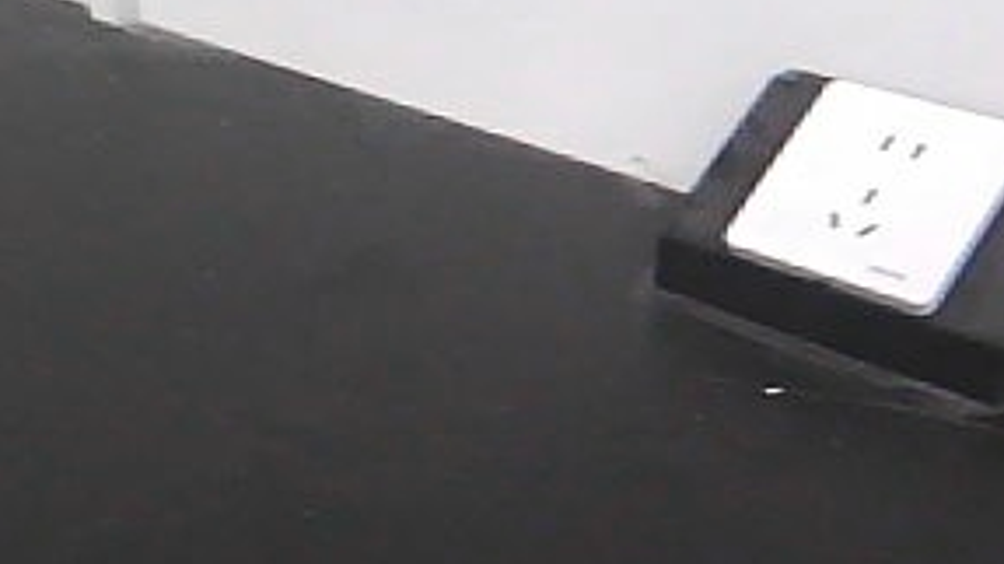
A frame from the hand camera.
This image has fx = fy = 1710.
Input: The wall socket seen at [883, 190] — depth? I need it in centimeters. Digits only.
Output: 63.4
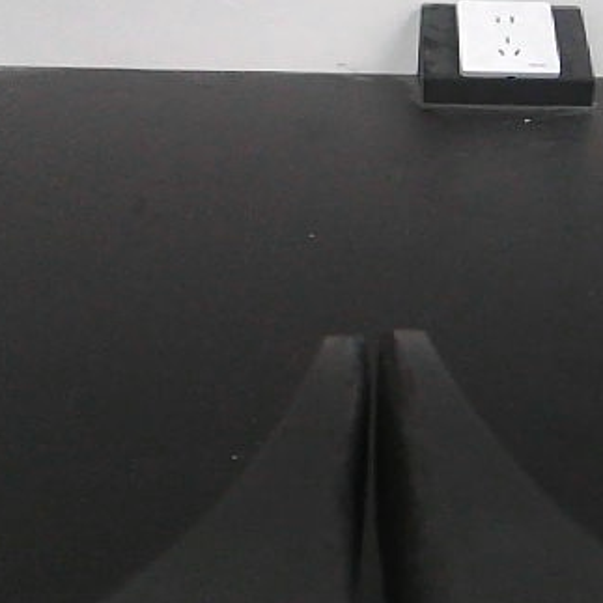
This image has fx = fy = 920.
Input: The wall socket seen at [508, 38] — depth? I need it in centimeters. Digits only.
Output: 80.5
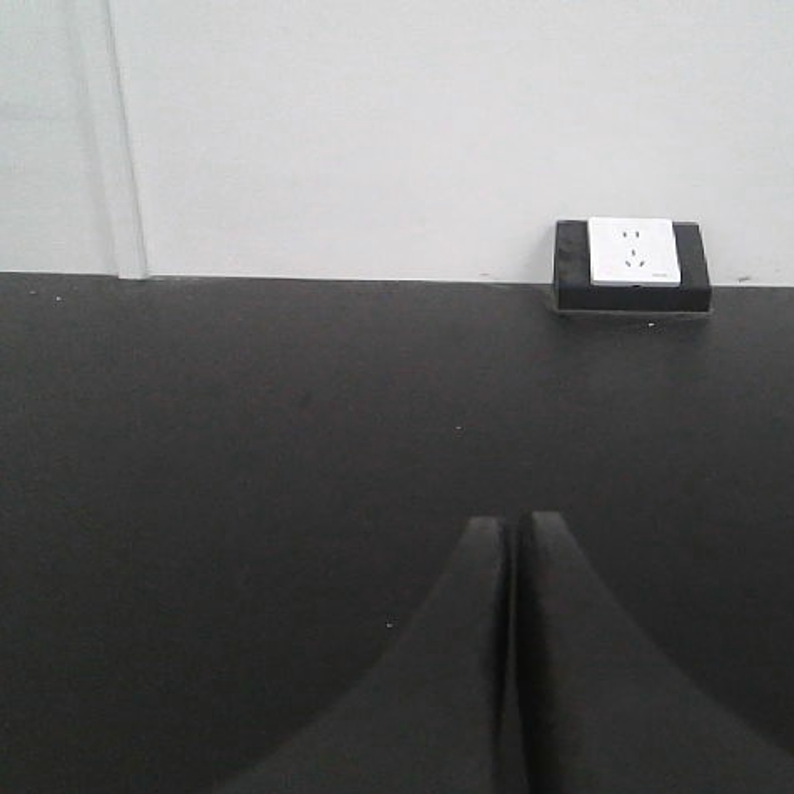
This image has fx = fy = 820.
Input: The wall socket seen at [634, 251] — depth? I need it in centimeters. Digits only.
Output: 80.6
